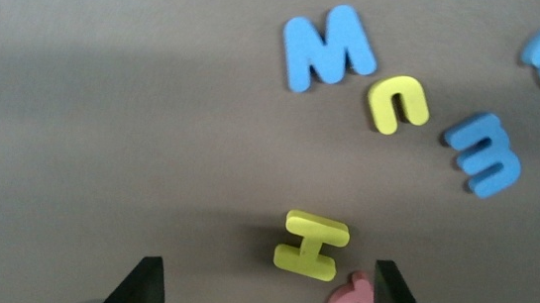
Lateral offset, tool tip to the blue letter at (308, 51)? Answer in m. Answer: 0.017 m to the right
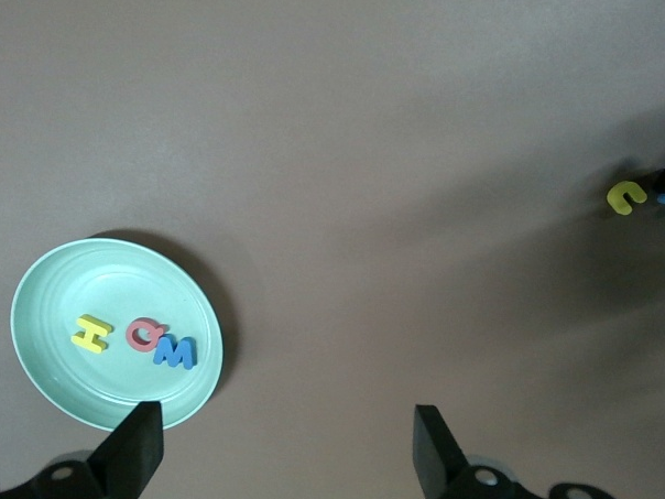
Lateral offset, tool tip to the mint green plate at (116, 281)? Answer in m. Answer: 0.177 m to the left
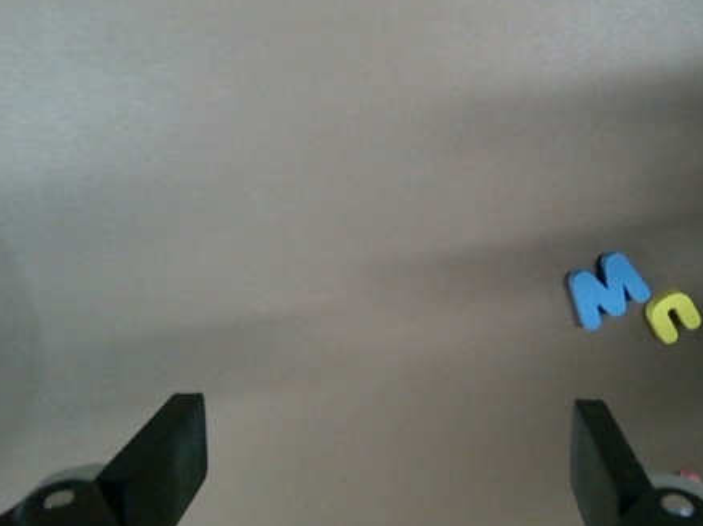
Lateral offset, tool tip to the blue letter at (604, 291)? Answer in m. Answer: 0.101 m to the right
